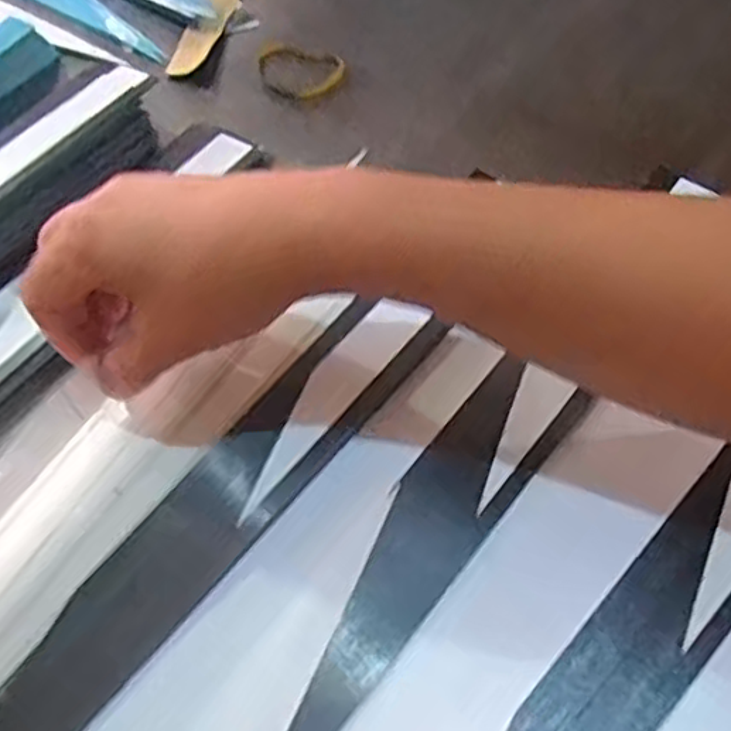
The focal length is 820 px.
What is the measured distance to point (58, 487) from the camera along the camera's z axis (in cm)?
33.5

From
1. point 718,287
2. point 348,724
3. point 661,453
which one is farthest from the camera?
point 661,453

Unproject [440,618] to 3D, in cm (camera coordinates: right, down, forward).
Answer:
(2.7, 9.2, 29.9)

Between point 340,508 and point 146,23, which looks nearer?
point 340,508

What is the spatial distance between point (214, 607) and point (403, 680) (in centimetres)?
7.4

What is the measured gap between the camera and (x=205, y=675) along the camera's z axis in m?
0.288

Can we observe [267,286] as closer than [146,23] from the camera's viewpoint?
Yes

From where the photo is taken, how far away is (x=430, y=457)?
1.082 ft

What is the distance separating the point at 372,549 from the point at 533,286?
11.9 cm

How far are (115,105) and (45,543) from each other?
23.0 centimetres

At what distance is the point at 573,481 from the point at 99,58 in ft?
1.237

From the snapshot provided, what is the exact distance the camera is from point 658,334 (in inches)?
10.12

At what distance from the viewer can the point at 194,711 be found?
0.281 metres

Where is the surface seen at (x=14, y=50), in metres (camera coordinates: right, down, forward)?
(-0.202, -0.182, 0.477)

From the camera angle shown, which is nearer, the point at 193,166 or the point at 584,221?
the point at 584,221

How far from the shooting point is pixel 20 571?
31.9 centimetres

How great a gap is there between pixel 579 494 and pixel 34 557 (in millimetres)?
212

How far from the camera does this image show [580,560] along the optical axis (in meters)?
0.304

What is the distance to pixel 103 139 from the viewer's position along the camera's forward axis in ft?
1.396

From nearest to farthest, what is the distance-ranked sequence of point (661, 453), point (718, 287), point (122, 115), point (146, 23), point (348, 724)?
point (718, 287) → point (348, 724) → point (661, 453) → point (122, 115) → point (146, 23)

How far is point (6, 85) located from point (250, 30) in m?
0.146

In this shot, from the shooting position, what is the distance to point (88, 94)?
0.433m

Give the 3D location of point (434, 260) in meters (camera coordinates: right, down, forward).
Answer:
(0.022, -0.033, 0.260)
